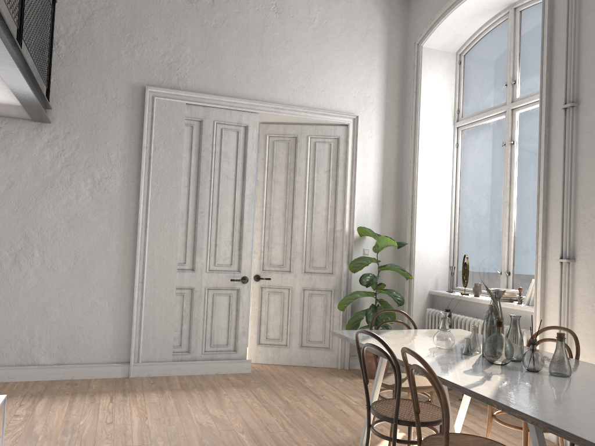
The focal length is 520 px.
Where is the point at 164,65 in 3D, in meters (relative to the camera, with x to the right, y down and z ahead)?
(-1.37, -1.67, 5.32)

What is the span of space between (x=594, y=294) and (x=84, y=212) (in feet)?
14.6

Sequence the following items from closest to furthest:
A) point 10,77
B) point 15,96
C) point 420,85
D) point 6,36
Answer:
point 6,36 → point 10,77 → point 15,96 → point 420,85

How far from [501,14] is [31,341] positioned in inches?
225

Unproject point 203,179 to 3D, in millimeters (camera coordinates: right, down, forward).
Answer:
(-997, -510, 5441)

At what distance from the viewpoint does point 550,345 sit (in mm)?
3938

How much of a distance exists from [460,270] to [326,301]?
1561 mm

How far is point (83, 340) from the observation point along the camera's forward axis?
5010 millimetres

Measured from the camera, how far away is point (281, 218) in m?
6.03

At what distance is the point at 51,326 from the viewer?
194 inches

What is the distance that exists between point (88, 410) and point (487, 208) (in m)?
4.25

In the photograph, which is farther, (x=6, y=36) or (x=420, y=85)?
(x=420, y=85)

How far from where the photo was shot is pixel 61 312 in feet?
16.2

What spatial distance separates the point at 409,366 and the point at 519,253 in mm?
2819

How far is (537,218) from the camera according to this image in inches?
162

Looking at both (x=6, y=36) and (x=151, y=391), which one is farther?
(x=151, y=391)

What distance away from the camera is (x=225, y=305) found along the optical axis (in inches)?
217

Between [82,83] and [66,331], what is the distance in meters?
2.42

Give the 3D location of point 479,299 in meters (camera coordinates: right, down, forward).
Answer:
(1.78, 0.71, 5.04)

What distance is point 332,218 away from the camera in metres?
5.98

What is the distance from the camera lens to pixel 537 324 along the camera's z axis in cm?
406

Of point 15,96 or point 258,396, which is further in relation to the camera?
point 258,396

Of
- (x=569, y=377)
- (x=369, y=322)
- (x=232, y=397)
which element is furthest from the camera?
(x=369, y=322)
